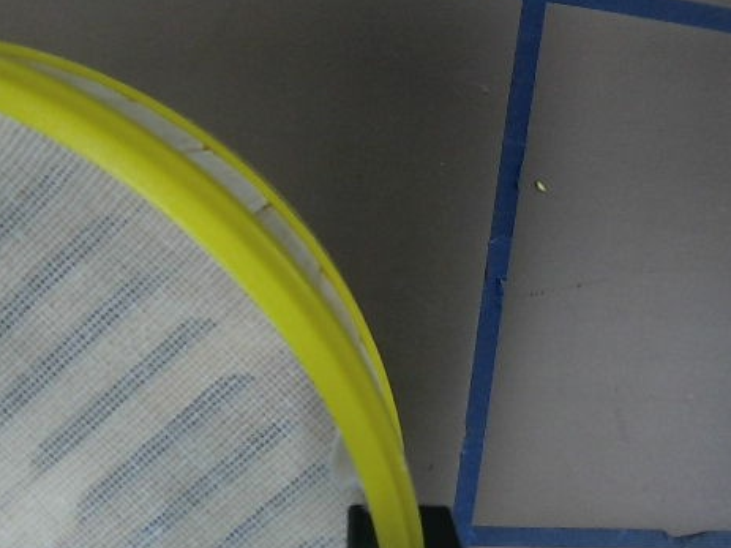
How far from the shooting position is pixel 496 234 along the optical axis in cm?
31.0

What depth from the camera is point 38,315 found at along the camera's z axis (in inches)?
6.03

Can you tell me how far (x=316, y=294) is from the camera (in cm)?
12.5

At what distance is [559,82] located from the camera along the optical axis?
11.98 inches

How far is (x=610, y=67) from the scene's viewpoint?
307mm

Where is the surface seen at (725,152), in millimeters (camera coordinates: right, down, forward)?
(156, -53, 323)

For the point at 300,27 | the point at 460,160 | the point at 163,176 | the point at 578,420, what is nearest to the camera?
the point at 163,176

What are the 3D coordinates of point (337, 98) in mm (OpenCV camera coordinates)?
(-11, -69, 289)

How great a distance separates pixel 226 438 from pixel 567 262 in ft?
0.67

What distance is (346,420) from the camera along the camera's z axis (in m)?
0.13

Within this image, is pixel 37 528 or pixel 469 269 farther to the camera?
pixel 469 269

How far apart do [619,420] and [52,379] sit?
0.854 feet

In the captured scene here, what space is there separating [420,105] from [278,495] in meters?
0.18

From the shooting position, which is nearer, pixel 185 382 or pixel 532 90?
pixel 185 382

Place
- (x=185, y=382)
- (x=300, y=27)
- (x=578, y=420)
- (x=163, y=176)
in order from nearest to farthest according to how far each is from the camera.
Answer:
(x=163, y=176), (x=185, y=382), (x=300, y=27), (x=578, y=420)

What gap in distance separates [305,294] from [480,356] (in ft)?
0.68

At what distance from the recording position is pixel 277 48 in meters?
0.28

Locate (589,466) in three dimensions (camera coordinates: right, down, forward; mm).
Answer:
(102, 88, 338)

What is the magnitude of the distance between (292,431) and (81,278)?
55 millimetres

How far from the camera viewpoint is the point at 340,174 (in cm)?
29.4

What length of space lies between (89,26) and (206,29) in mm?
42

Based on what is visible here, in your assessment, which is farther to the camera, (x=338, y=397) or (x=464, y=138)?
(x=464, y=138)

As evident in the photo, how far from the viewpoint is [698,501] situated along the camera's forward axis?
35.1 centimetres
